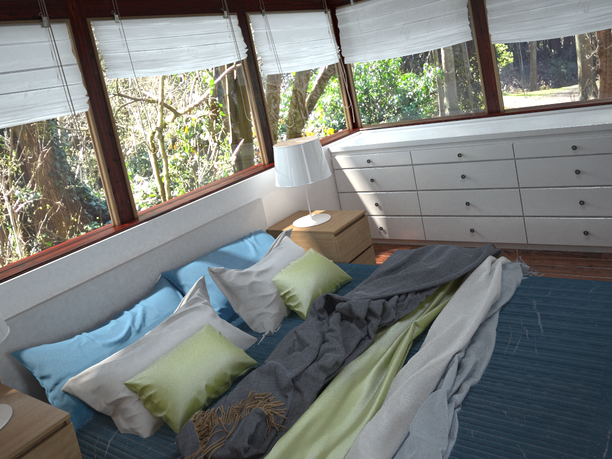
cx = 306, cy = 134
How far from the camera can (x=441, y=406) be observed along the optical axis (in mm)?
1770

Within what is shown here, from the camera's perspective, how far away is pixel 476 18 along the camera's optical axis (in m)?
4.29

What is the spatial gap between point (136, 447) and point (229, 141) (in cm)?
213

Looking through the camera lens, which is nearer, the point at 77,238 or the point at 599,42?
the point at 77,238

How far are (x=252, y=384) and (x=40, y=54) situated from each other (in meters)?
1.94

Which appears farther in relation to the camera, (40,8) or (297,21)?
(297,21)

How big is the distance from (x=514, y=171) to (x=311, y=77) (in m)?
1.91

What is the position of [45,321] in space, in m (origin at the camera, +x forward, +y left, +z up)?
(2.46, 1.23, -0.88)

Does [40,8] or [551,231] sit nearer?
[40,8]

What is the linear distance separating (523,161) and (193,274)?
91.7 inches

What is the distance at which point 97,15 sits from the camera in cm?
301

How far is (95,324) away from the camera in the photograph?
2.66 m

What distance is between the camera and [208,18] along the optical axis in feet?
12.1

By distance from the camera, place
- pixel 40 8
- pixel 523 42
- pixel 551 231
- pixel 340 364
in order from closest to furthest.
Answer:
1. pixel 340 364
2. pixel 40 8
3. pixel 551 231
4. pixel 523 42

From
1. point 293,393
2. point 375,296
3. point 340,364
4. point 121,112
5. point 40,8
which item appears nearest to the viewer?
point 293,393

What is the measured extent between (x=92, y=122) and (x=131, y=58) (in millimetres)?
460

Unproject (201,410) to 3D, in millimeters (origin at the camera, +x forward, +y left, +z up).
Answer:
(2088, 420, -1105)

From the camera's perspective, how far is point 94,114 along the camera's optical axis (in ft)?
9.65

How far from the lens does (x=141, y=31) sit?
3225 millimetres

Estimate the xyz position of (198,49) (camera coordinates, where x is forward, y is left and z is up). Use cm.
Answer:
(356, 74, 58)

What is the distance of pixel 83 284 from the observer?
103 inches

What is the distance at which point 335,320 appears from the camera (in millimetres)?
2316

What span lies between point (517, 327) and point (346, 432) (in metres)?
0.97
